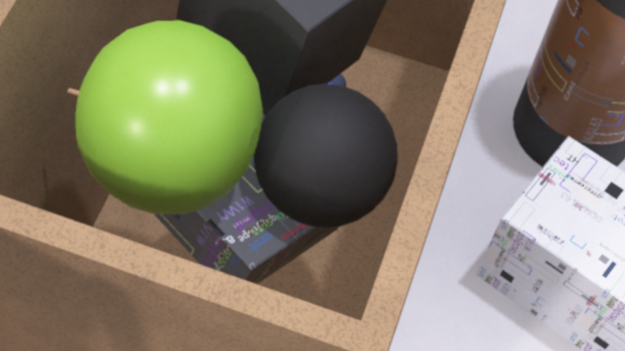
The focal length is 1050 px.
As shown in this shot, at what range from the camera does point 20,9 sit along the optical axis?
435mm

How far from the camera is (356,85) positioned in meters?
0.679

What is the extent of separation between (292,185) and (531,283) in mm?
187

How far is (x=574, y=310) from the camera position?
57.4cm

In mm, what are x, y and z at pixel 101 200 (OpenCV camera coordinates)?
(-125, 15, 620)

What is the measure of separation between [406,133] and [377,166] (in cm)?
20.2

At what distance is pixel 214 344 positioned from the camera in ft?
1.323

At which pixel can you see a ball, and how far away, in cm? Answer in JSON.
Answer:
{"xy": [325, 155], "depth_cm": 45.5}

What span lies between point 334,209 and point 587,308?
177mm

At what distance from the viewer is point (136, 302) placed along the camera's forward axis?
394 mm

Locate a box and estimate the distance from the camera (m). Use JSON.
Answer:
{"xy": [610, 268], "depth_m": 0.545}

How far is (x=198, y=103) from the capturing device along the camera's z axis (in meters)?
0.418

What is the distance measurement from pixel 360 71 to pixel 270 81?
0.179 metres

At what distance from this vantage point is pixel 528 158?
0.662 meters

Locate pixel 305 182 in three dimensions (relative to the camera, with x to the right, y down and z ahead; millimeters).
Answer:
(-3, 3, 459)

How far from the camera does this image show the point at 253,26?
0.496 meters
